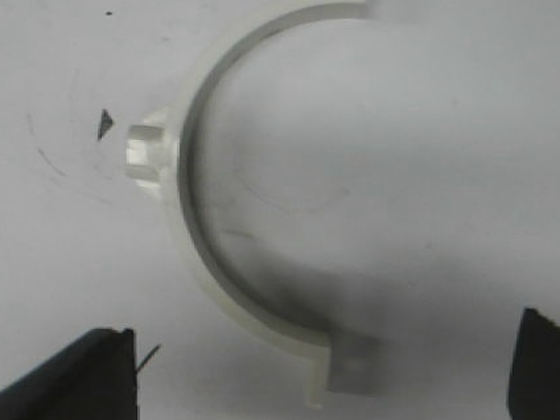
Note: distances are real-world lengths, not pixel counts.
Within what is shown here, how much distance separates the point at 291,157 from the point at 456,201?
0.061 metres

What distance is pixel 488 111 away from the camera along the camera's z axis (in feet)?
0.738

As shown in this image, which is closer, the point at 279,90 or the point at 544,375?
the point at 544,375

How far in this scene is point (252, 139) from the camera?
22.8 cm

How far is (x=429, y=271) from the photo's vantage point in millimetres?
228

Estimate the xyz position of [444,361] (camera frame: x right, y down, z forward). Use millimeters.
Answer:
(59, 54, 229)

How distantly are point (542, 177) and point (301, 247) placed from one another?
0.089 m

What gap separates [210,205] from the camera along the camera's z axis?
229mm

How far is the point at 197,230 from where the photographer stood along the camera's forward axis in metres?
0.230

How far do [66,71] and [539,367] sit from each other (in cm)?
18.5

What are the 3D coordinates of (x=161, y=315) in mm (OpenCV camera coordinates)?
(-41, 37, 231)

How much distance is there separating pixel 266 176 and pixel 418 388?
94 mm

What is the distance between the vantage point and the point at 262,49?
0.746 ft

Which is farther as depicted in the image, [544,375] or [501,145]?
[501,145]

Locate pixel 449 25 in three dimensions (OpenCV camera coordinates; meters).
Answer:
(0.059, -0.064, 0.225)

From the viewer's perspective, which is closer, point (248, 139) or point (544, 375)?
point (544, 375)

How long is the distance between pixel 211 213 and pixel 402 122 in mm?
74

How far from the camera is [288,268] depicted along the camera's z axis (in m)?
0.229

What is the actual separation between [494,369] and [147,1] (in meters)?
0.177

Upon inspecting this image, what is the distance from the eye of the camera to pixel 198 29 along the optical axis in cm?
22.8

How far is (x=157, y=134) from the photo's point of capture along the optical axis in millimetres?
227
